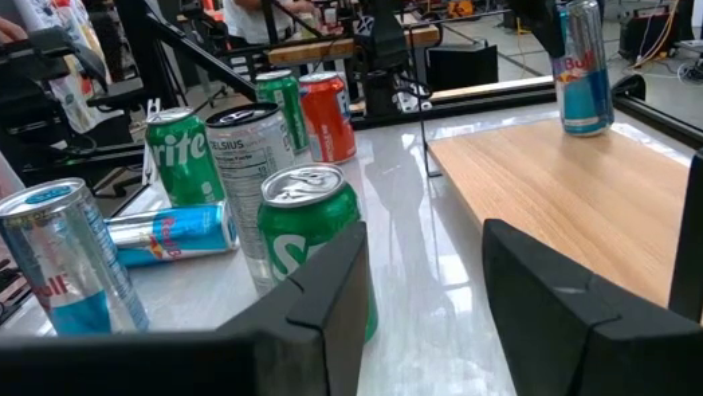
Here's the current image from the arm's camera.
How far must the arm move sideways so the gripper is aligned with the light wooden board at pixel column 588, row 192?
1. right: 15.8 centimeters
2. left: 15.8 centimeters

1

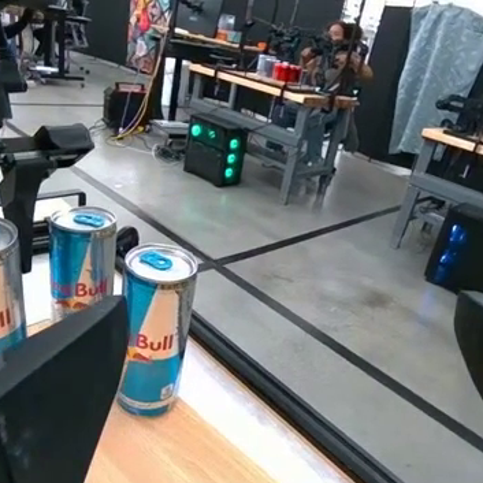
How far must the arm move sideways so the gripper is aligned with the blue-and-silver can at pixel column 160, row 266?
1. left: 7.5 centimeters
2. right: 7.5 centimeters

1

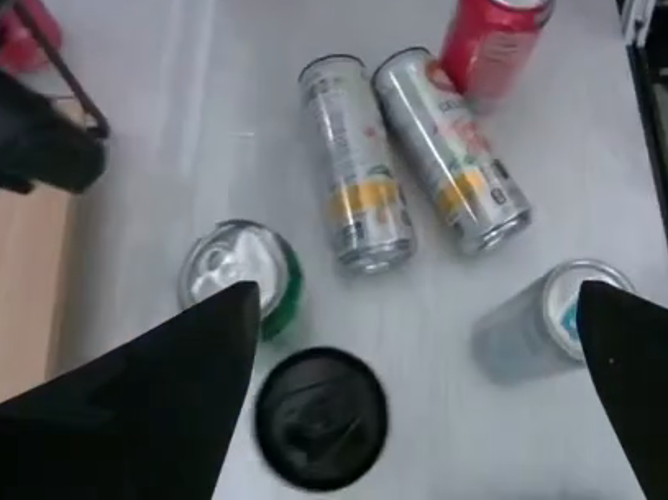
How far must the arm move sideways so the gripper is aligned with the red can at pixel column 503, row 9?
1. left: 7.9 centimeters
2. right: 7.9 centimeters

2

